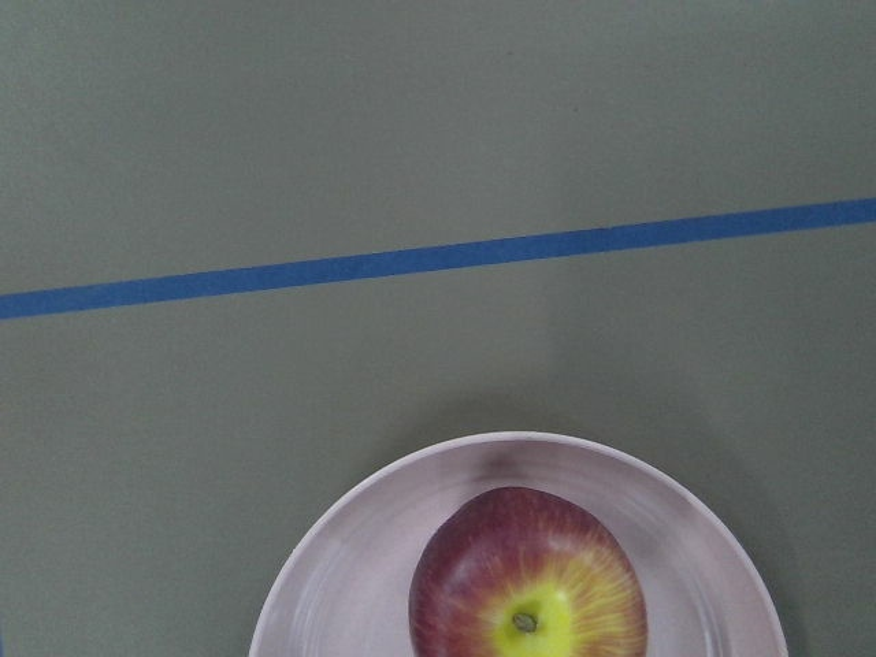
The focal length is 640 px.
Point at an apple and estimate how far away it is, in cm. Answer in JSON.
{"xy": [522, 575], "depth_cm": 19.3}
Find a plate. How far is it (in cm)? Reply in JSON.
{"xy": [336, 602], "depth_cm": 25.0}
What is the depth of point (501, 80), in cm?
26.6
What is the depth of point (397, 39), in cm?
26.8
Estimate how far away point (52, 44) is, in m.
0.269
